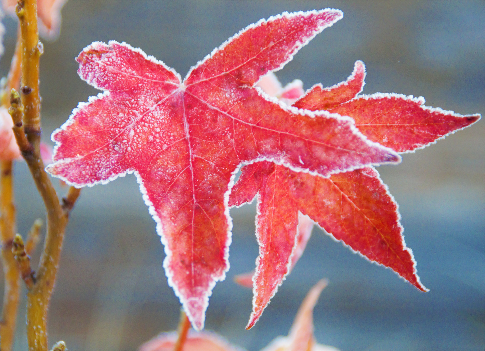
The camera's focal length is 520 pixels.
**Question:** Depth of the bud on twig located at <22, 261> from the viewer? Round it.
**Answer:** around 0.14 meters

